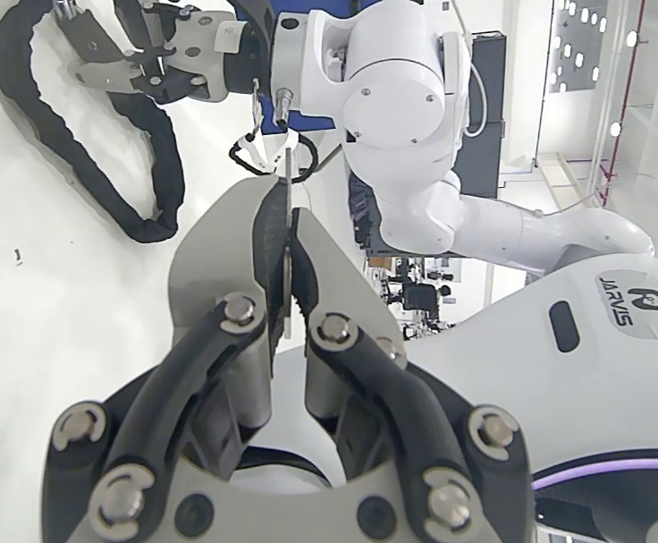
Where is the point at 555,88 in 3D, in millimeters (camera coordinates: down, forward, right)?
(-2669, 6176, 3334)

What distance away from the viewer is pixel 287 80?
302 mm

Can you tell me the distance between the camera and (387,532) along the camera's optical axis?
64 millimetres

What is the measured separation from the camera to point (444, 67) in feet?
0.99

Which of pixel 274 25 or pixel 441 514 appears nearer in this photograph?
pixel 441 514

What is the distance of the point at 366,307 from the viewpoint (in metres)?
0.10

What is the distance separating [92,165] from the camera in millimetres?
332

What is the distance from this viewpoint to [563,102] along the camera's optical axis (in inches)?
246.52

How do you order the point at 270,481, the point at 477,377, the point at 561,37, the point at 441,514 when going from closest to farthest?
the point at 441,514 → the point at 477,377 → the point at 270,481 → the point at 561,37

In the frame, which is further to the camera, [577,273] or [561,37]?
[561,37]

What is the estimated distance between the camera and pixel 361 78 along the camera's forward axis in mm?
289

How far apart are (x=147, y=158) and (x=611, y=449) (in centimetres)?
50.3

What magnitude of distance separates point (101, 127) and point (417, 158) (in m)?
0.28

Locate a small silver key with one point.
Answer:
(289, 189)

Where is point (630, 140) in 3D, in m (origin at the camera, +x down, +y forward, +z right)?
(-1.880, 6.241, 4.386)

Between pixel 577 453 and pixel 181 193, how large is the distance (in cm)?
45.0

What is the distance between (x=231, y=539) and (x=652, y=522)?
0.47 meters

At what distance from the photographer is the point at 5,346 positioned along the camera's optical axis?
0.907 feet
